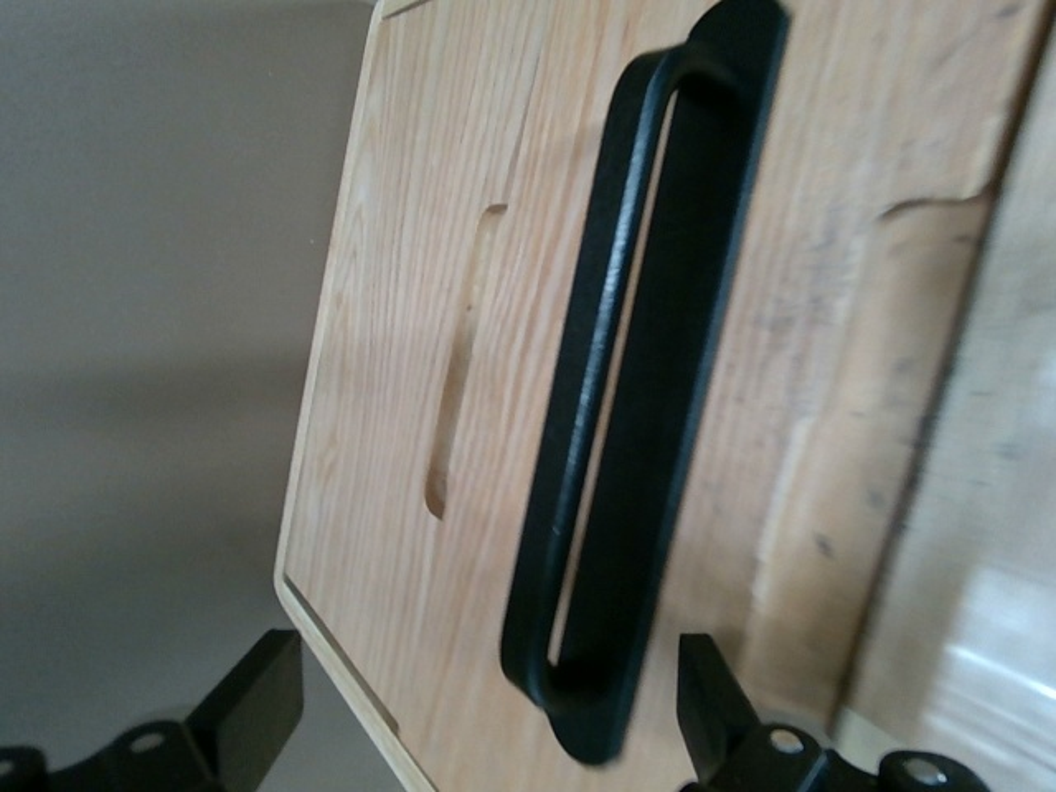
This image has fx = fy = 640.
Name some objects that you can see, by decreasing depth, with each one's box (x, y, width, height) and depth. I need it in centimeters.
wooden board: [277, 0, 766, 792]; 24.7 cm
black door handle: [500, 0, 287, 764]; 15.4 cm
wooden board: [851, 36, 205, 756]; 11.5 cm

